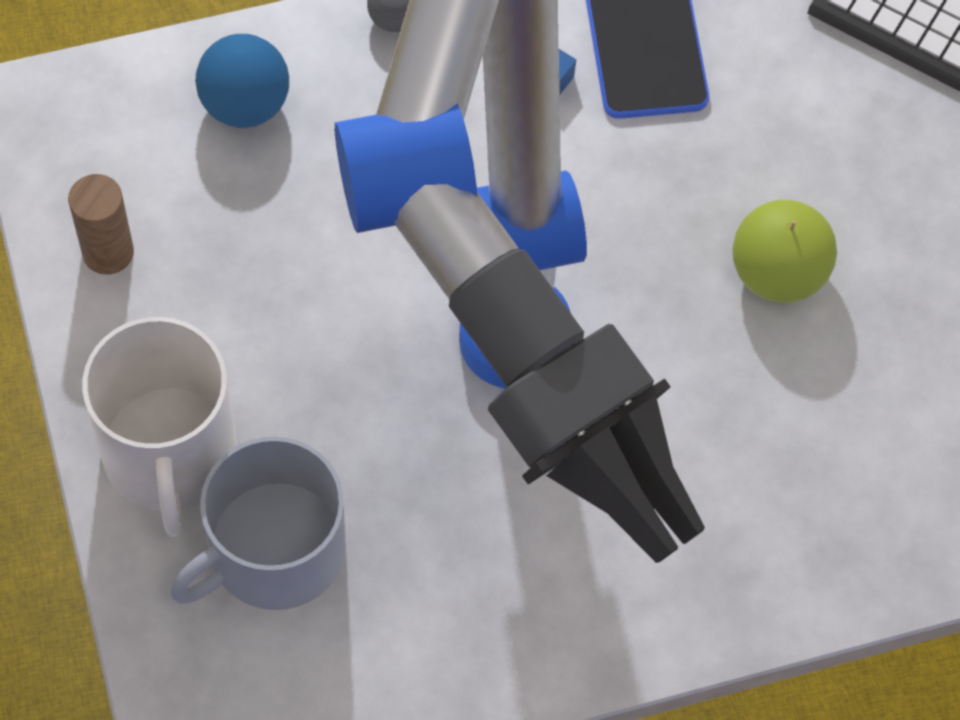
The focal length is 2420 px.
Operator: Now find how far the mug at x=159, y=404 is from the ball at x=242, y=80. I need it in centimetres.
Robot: 23
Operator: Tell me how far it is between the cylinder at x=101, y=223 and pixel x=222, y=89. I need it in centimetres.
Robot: 14
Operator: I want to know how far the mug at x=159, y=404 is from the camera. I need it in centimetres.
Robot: 164
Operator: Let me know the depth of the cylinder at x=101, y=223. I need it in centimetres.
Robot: 162
